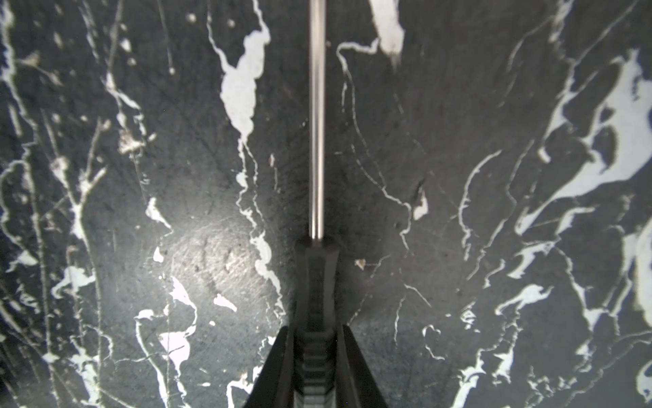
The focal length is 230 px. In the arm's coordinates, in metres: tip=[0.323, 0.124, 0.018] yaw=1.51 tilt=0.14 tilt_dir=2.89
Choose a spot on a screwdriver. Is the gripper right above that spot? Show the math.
Screwdriver: pixel (317, 123)
Where the gripper would land: (318, 322)
Gap right in the picture ≈ -0.001 m
Gap up in the picture ≈ 0.079 m
Picture right, in the arm's axes = (cos(yaw), sin(yaw)) = (cos(1.51), sin(1.51)) = (0.061, 0.998)
Picture up, in the arm's axes = (-sin(yaw), cos(yaw)) = (-0.998, 0.061)
Move = gap right × picture right + gap up × picture up = -0.001 × (0.061, 0.998) + 0.079 × (-0.998, 0.061) = (-0.079, 0.004) m
Goal = tip + move = (0.323, 0.124) + (-0.079, 0.004) = (0.244, 0.128) m
Distance to move = √((-0.079)² + 0.004²) = 0.079 m
Lined up (within 0.02 m)? 0.079 ≥ 0.02, so no
